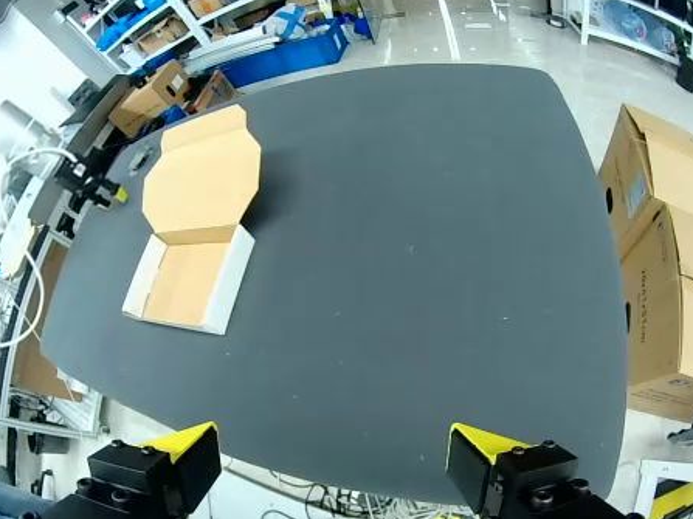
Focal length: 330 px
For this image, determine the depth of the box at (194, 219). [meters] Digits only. 0.446
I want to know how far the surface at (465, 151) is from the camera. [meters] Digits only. 0.422
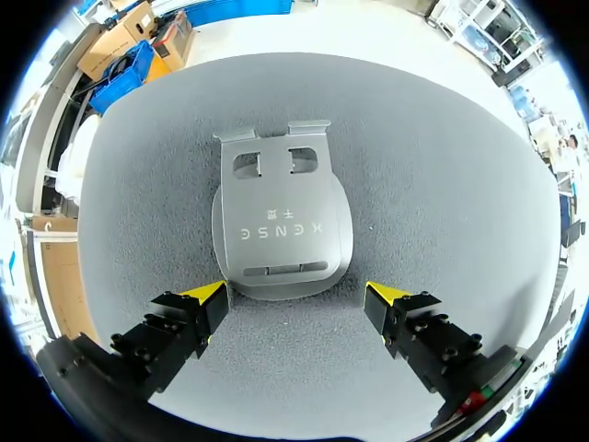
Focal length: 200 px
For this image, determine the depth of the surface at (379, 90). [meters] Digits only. 0.121
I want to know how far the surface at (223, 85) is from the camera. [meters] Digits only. 0.116
